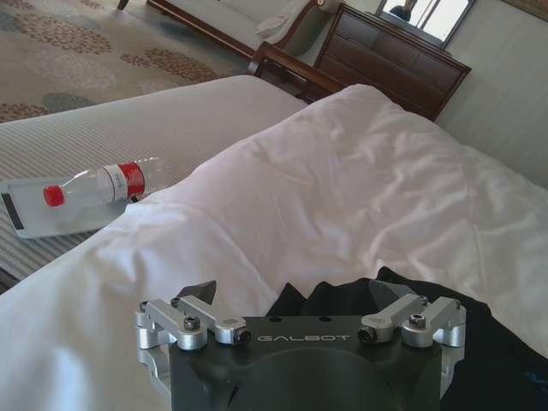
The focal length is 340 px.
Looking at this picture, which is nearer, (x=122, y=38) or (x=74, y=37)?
(x=74, y=37)

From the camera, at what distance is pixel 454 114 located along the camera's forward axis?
3.138 m

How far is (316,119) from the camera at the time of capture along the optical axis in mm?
814

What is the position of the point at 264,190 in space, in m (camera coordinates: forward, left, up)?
(0.455, 0.014, 0.027)

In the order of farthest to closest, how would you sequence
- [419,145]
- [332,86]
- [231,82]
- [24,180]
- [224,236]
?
[332,86] → [231,82] → [419,145] → [24,180] → [224,236]

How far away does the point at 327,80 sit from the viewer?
5.172ft

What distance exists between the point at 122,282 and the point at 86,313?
1.42 inches

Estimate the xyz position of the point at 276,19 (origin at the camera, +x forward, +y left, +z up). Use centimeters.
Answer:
(282.4, -1.8, 160.9)

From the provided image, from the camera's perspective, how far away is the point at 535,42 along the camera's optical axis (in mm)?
2717

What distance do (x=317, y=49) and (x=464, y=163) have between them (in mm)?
2454

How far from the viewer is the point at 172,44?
2.942 metres

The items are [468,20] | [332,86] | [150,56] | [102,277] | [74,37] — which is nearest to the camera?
[102,277]

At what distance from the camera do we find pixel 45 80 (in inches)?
67.95

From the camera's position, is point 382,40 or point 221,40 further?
point 221,40

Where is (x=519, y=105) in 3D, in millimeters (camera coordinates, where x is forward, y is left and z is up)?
(2927, -2135, 917)

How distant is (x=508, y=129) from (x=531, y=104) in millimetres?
255

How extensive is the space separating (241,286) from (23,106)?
167.9 centimetres

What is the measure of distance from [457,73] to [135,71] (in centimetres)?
237.0

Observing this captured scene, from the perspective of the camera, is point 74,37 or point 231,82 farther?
point 74,37

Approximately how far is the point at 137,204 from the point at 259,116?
0.900 meters

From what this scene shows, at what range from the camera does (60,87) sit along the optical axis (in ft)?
5.662

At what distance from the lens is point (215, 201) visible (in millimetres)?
380

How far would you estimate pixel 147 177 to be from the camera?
24.27 inches
